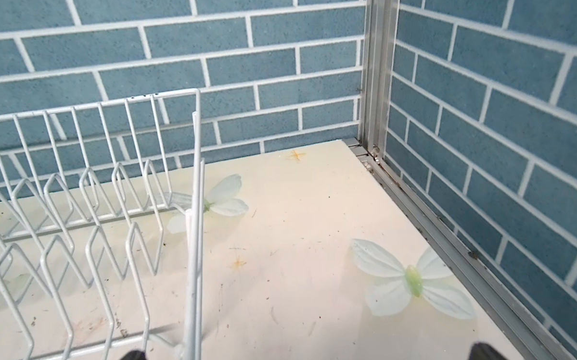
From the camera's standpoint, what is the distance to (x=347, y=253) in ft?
1.026

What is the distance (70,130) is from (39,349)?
0.873 ft

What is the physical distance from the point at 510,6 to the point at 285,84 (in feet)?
0.916

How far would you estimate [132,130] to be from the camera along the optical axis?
0.415 m

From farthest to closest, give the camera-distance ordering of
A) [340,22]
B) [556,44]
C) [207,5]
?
[340,22] → [207,5] → [556,44]

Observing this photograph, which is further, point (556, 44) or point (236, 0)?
point (236, 0)

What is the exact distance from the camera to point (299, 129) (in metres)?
0.509

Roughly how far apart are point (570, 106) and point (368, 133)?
28.5cm

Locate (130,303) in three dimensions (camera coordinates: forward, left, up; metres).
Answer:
(0.283, 0.133, -0.098)

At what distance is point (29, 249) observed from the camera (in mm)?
349

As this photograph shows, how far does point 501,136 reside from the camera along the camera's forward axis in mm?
295

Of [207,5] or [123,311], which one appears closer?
[123,311]

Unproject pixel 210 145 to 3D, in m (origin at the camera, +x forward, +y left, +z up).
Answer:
(0.486, 0.114, 0.047)

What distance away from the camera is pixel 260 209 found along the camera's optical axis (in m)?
0.375

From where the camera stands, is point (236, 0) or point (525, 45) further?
point (236, 0)

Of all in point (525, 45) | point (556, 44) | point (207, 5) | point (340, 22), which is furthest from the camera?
point (340, 22)

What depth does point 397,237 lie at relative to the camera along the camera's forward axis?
0.323 m

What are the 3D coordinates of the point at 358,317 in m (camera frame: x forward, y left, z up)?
(0.257, -0.057, -0.103)

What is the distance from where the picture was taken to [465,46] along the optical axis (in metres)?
0.320

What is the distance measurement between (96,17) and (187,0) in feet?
0.338

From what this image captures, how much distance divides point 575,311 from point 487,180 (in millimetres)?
125

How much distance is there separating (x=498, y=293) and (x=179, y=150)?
42.5 cm

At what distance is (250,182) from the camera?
0.419m
